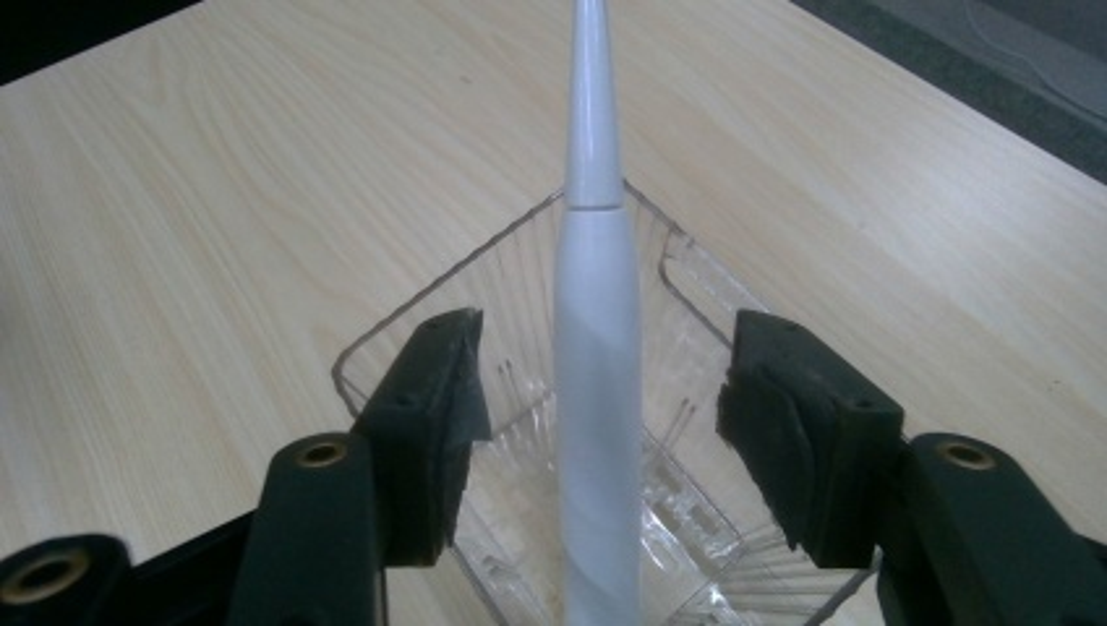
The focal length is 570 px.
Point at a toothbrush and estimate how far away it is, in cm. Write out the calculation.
Pixel: (596, 319)
Edge pixels: (554, 312), (638, 312)
Size in the image = 638 − 554 = 84 px
True size ≈ 2.0 cm
Depth = focal length × true size ÷ size in the image = 570 × 2.0 ÷ 84 = 13.6 cm
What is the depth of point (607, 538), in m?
0.143
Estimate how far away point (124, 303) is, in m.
0.275
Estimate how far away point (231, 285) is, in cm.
27.8
